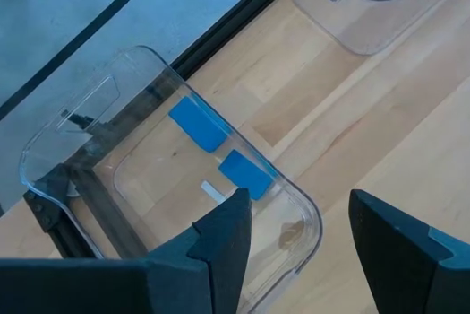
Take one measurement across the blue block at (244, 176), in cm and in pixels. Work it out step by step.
Physical size: about 3.0 cm
Edges: (237, 185), (254, 164)
Apparent size = sqrt((254 - 237)^2 + (185 - 164)^2) = 27 px
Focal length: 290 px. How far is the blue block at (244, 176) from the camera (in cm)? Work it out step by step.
Depth = focal length * physical size / apparent size = 290 * 3.0 / 27 = 32.2 cm
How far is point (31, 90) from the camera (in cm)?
136.1
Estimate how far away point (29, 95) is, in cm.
135.6
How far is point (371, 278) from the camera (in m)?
0.087
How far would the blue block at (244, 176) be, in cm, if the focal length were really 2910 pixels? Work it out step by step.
Depth = focal length * physical size / apparent size = 2910 * 3.0 / 27 = 323.3 cm
